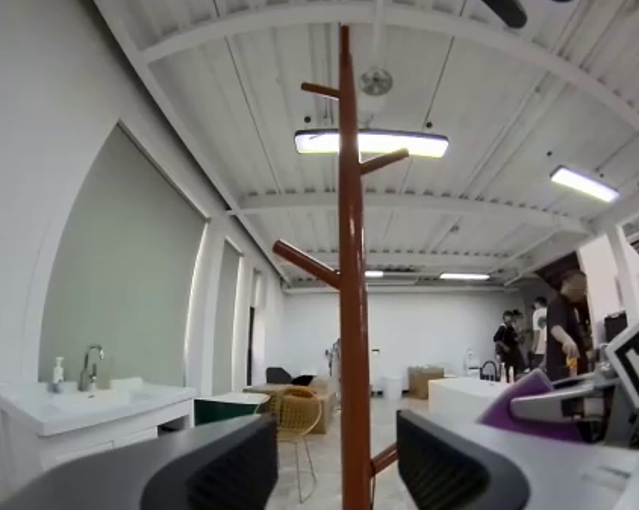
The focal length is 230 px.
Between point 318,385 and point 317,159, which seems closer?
point 317,159

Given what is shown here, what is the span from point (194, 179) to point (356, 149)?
2345 millimetres

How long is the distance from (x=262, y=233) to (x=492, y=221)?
3.40m

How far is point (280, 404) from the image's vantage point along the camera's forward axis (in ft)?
7.62

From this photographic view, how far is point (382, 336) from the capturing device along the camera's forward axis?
13.656 feet

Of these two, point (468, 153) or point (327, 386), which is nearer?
point (468, 153)

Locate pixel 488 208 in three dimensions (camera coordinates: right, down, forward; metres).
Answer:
(2.072, -0.674, 2.467)

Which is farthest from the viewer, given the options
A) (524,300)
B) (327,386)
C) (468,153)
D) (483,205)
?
(524,300)

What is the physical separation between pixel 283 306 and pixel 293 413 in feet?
7.87

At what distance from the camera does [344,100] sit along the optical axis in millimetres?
397

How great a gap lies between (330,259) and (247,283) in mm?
1519

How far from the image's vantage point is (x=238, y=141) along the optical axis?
2019 mm

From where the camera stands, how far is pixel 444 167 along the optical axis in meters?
2.16

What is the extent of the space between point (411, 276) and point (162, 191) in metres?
4.05

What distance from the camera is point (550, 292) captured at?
368.4 cm

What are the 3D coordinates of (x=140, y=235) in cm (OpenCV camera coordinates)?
(-138.8, -20.8, 157.4)

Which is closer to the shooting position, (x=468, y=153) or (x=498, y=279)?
(x=468, y=153)

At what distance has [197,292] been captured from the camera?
2223 mm

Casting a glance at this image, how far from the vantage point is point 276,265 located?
412.0 cm

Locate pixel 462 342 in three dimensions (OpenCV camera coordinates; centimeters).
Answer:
(299.8, 173.7, 397.1)

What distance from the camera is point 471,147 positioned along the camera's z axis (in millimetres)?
1870

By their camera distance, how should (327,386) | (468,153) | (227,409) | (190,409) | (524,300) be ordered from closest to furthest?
(190,409) → (227,409) → (468,153) → (327,386) → (524,300)

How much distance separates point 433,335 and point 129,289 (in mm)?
4769
